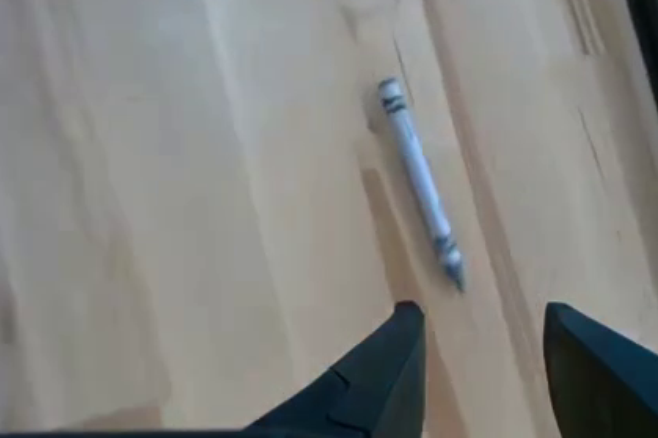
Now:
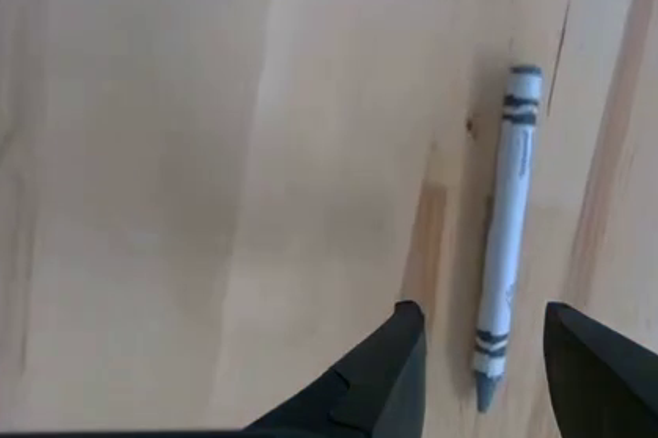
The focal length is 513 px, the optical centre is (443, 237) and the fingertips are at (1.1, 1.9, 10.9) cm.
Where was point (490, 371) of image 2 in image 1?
[452, 260]
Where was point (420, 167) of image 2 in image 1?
[354, 163]
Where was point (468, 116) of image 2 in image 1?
[368, 123]
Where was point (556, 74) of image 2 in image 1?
[405, 75]
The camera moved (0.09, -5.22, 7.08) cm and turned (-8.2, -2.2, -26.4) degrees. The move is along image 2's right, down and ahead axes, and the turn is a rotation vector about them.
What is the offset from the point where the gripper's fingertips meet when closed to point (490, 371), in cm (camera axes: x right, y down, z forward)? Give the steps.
Match in image 1: (452, 260)
Lens distortion: small
With the camera's turn undone = (452, 260) rotated by (8.2, 2.2, 26.4) degrees = (477, 195)
Parallax in y = 195 - 371 = -176 px
Pixels from centre = 195 - 237 = -42 px
Depth = (focal length × move down - pixels from centre × move ahead) / parallax = (513 × (-5.22) - (-42) × 7.08) / (-176) = (-2677.86 - (-297.36)) / (-176) = -2380.5 / (-176) = 13.5 cm
Right of the camera = (x - centre x) × depth / focal length = (490 - 443) × 13.5 / 513 = 1.2 cm
Down from the camera = (y - centre y) × depth / focal length = (371 - 237) × 13.5 / 513 = 3.5 cm
From the fingertips = (right, down, depth) - fingertips = (1.2, 3.5, 13.5) - (1.1, 1.9, 10.9) = (0.1, 1.6, 2.6) cm
Would closing now pinch that exact spot? no
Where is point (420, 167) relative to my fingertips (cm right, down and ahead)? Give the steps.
Match in image 1: (354, 163)
Lens distortion: small
With the camera's turn undone = (354, 163) rotated by (8.2, 2.2, 26.4) degrees = (431, 60)
Parallax in y = 60 - 167 = -107 px
Pixels from centre = 60 - 237 = -177 px
Depth = (focal length × move down - pixels from centre × move ahead) / parallax = (513 × (-5.22) - (-177) × 7.08) / (-107) = (-2677.86 - (-1253.16)) / (-107) = -1424.7 / (-107) = 13.3 cm
Right of the camera = (x - centre x) × depth / focal length = (420 - 443) × 13.3 / 513 = -0.6 cm
Down from the camera = (y - centre y) × depth / focal length = (167 - 237) × 13.3 / 513 = -1.8 cm
From the fingertips = (right, down, depth) - fingertips = (-0.6, -1.8, 13.3) - (1.1, 1.9, 10.9) = (-1.7, -3.7, 2.4) cm
Would closing now pinch that exact spot? no
